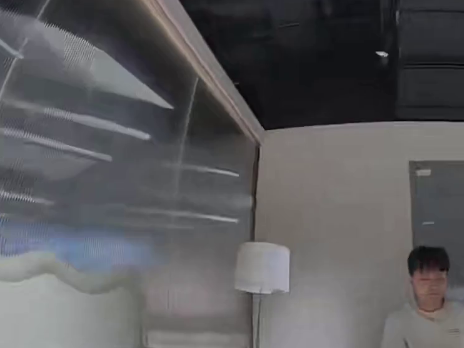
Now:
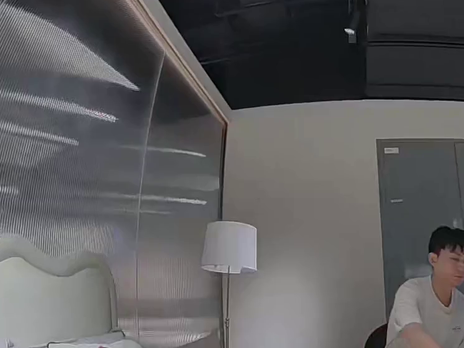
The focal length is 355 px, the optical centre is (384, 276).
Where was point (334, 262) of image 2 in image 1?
[365, 284]
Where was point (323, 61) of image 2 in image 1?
[355, 82]
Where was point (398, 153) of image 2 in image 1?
[430, 175]
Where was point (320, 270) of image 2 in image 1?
[351, 292]
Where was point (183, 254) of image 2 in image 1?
[215, 273]
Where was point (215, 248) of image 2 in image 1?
[247, 268]
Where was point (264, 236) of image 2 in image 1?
[297, 258]
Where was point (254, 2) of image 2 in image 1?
[285, 23]
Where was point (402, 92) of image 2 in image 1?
[433, 113]
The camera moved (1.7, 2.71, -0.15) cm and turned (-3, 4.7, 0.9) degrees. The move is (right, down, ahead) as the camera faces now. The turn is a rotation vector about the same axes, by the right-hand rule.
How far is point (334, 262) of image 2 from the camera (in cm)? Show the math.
Match in image 1: (365, 284)
Lens distortion: small
With the camera's turn undone = (365, 284) rotated by (3, -4.7, -0.9) degrees = (336, 266)
Parallax in y = 266 − 262 = 4 px, too small to triangulate
Depth by eye ≈ 283.9 cm
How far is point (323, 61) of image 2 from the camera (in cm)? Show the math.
Match in image 1: (355, 82)
Lens distortion: too large to triangulate
Depth by eye ≈ 298.7 cm
